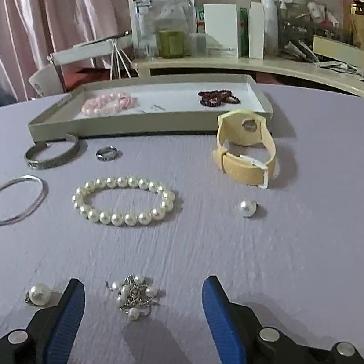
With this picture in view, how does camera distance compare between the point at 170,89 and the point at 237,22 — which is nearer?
the point at 170,89

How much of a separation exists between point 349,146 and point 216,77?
9.82 inches

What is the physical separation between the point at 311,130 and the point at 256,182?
0.513 feet

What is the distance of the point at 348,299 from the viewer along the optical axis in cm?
12.7

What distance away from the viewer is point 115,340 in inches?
4.54

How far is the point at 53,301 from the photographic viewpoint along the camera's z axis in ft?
0.435

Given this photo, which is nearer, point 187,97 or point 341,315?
point 341,315

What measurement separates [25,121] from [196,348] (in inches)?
18.00

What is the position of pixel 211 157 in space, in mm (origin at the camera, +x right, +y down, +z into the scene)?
(28, -23, 258)

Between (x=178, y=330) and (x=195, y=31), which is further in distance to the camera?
(x=195, y=31)

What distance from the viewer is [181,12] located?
776 mm

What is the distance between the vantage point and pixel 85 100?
44.8 cm

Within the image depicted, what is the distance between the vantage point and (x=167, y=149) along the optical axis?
27.6cm

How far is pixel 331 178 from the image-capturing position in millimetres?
225

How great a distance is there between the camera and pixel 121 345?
0.114 m

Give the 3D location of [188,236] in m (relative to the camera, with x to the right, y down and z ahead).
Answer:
(0.004, 0.035, 0.175)

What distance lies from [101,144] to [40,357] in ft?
0.865
